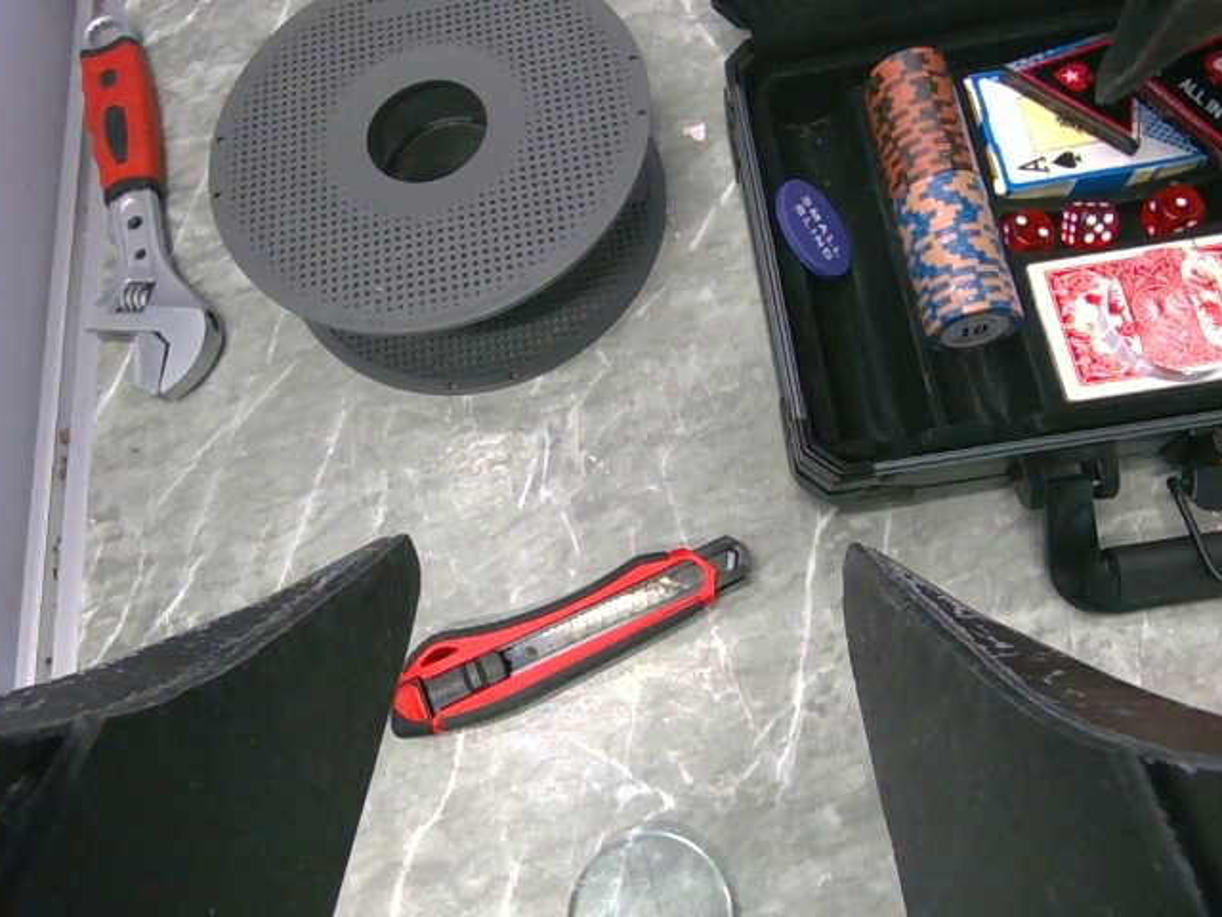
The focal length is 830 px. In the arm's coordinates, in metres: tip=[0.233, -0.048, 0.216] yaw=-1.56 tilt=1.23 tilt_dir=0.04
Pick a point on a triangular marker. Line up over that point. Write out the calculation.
Triangular marker: at (1053, 77)
Where the gripper would land: (687, 672)
Error right in the picture ~ 0.170 m
Error up in the picture ~ 0.258 m
Picture right, in the arm's axes = (cos(yaw), sin(yaw)) = (cos(-1.56), sin(-1.56)) = (0.011, -1.000)
Picture up, in the arm's axes = (-sin(yaw), cos(yaw)) = (1.000, 0.011)
Move = error right * picture right + error up * picture up = 0.170 * (0.011, -1.000) + 0.258 * (1.000, 0.011) = (0.260, -0.167) m
New position = tip + move = (0.233, -0.048) + (0.260, -0.167) = (0.493, -0.215) m
Distance to move = sqrt(0.260**2 + (-0.167)**2) = 0.309 m
Already lined up (within 0.02 m)? 0.309 >= 0.02, so no
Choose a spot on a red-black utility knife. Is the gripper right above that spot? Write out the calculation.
Red-black utility knife: at (480, 669)
Where the gripper would land: (687, 672)
Error right in the picture ~ -0.083 m
Error up in the picture ~ -0.001 m
Picture right, in the arm's axes = (cos(yaw), sin(yaw)) = (cos(-1.56), sin(-1.56)) = (0.011, -1.000)
Picture up, in the arm's axes = (-sin(yaw), cos(yaw)) = (1.000, 0.011)
Move = error right * picture right + error up * picture up = -0.083 * (0.011, -1.000) + (-0.001) * (1.000, 0.011) = (-0.002, 0.083) m
New position = tip + move = (0.233, -0.048) + (-0.002, 0.083) = (0.231, 0.035) m
Distance to move = sqrt((-0.002)**2 + 0.083**2) = 0.083 m
Lined up (within 0.02 m)? 0.083 >= 0.02, so no
